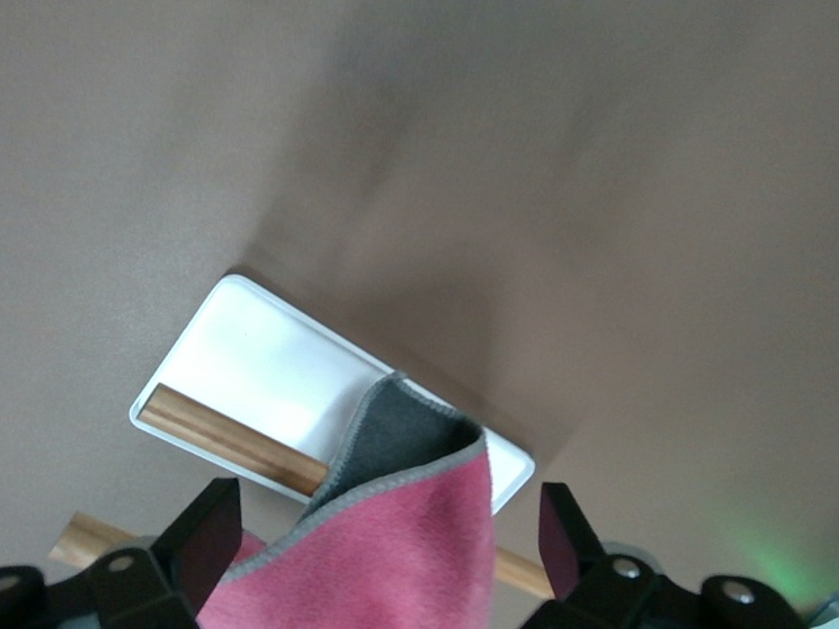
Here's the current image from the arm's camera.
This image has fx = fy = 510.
Ignoring the half of the frame that the part of the small white tray @ (254, 359) is missing from, which half remains to look at, right or left?
left
The small white tray @ (254, 359) sits toward which compass direction, east or west, if this photo was taken with the camera level and looking north?
west
